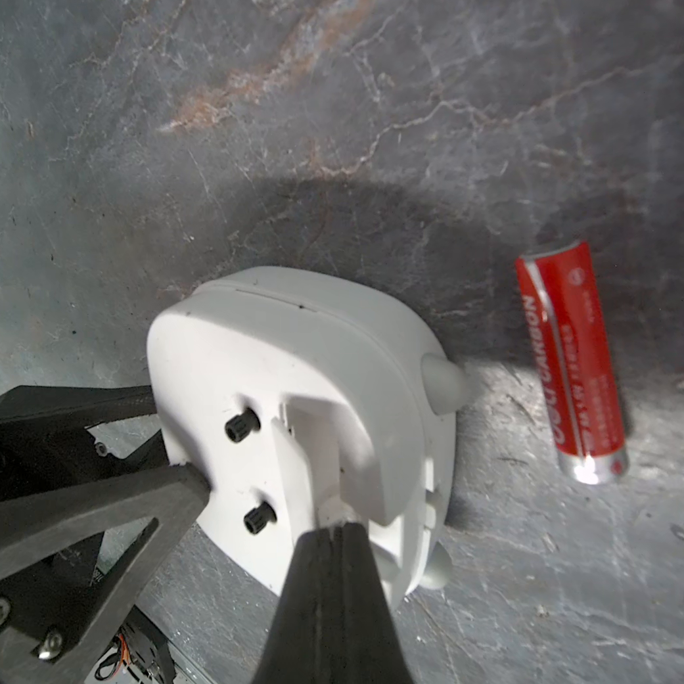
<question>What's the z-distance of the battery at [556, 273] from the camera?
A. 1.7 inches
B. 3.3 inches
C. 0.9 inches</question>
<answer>B</answer>
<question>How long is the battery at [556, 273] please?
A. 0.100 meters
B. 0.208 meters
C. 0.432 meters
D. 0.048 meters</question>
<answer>D</answer>
